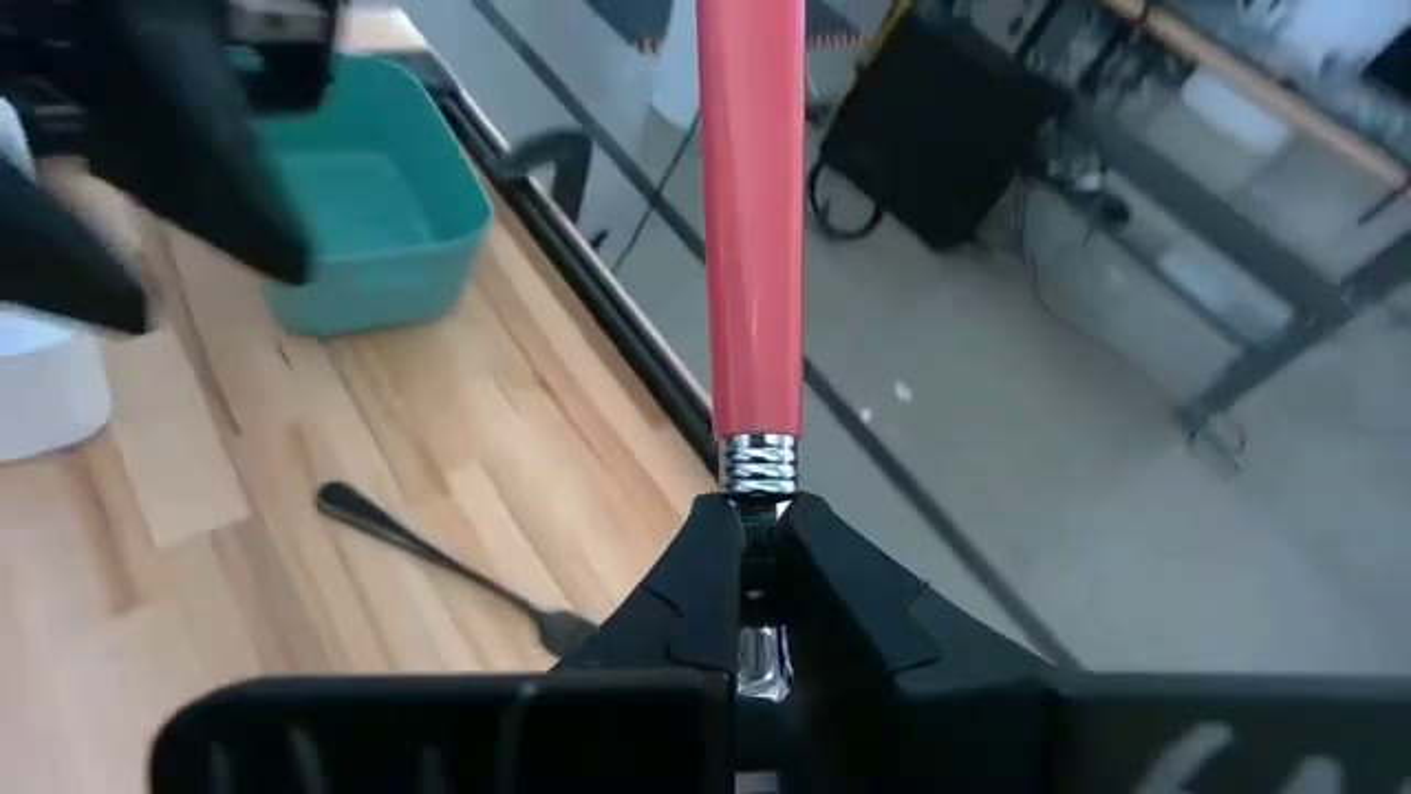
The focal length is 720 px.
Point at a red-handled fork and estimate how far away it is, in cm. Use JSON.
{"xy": [750, 221], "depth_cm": 10.5}
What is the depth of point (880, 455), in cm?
176.1
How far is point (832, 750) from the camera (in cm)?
7.8
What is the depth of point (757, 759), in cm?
9.5
